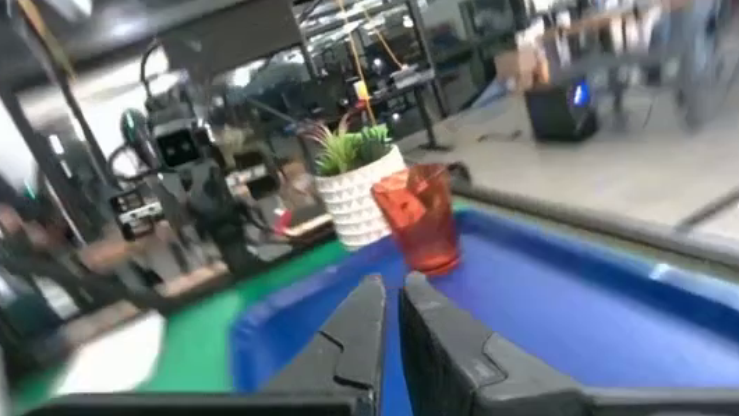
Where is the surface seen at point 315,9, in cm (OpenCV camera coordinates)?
(-54.5, -200.9, 460.9)

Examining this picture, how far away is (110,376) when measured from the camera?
563 millimetres

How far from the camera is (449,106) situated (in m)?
5.254

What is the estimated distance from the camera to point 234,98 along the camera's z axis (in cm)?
450.2

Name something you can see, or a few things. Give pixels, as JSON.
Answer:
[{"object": "tray", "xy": [391, 293]}]

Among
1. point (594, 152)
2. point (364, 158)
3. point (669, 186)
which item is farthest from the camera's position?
point (594, 152)

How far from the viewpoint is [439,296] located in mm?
88

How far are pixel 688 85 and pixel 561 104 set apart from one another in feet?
2.489

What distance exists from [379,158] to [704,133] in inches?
115.40

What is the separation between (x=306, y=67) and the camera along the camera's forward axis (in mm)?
4625

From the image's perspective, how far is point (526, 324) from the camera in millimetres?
380

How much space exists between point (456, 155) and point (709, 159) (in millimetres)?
2133

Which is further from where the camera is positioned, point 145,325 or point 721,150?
point 721,150

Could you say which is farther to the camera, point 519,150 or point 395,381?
point 519,150

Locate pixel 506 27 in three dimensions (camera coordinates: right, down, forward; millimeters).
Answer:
(1551, -2041, 5197)

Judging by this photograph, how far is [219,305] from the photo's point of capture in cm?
67.8

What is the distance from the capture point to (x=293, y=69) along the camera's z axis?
459.8 cm

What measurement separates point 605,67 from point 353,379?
12.283ft
